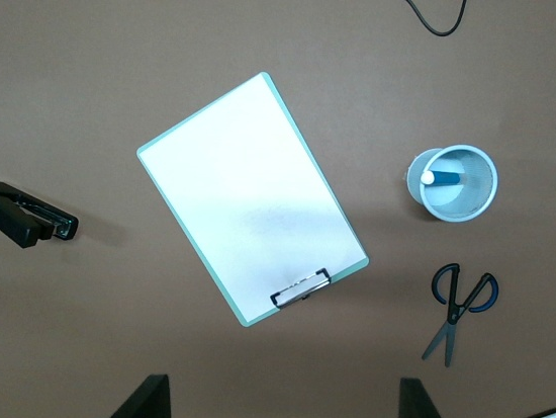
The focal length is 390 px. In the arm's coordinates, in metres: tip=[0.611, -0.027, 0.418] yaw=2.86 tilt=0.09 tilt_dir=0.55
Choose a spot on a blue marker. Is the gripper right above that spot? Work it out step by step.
Blue marker: pixel (448, 179)
Spot straight below the gripper: (320, 234)
Error right in the picture: about 0.162 m
Error up in the picture: about 0.078 m
Picture right, in the arm's axes = (cos(yaw), sin(yaw)) = (cos(2.86), sin(2.86)) = (-0.961, 0.278)
Picture up, in the arm's axes = (-sin(yaw), cos(yaw)) = (-0.278, -0.961)
Move = error right * picture right + error up * picture up = 0.162 * (-0.961, 0.278) + 0.078 * (-0.278, -0.961) = (-0.177, -0.030) m
Goal = tip + move = (0.611, -0.027) + (-0.177, -0.030) = (0.434, -0.057) m
Distance to move = sqrt((-0.177)^2 + (-0.030)^2) = 0.180 m
Lined up (within 0.02 m)? 0.180 >= 0.02, so no
